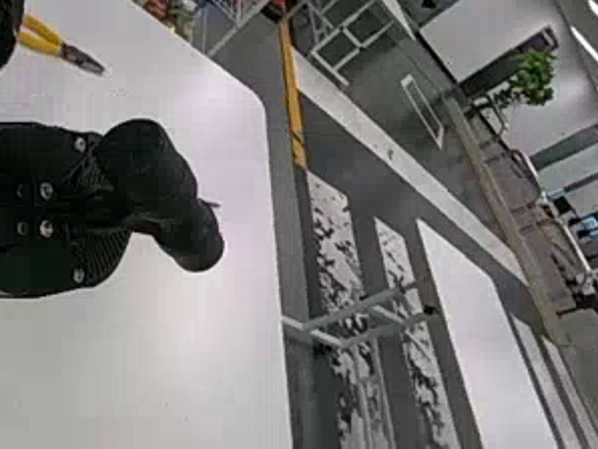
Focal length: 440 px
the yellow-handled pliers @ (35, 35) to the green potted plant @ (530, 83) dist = 347.4 in
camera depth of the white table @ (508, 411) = 46.1 in
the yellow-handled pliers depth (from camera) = 22.8 in
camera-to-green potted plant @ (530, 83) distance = 300.7 in
